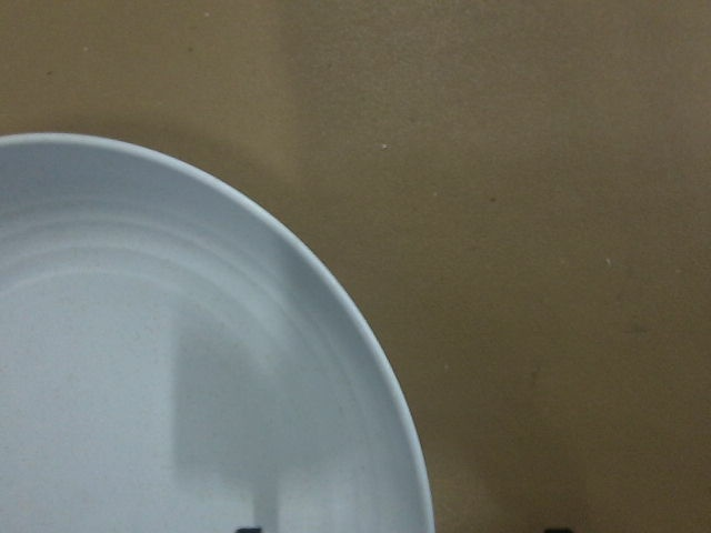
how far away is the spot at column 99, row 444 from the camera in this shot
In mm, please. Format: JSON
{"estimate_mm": 172}
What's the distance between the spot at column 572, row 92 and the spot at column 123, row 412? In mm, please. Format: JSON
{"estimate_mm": 177}
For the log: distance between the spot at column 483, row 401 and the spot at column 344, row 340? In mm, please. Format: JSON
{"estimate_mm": 50}
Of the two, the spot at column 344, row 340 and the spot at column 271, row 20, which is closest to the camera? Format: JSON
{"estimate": "spot at column 344, row 340"}
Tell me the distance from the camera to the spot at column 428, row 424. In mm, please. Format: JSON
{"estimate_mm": 162}
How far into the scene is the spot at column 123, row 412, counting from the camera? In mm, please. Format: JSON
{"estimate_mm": 171}
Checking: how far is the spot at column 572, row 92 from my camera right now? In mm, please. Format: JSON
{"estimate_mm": 158}
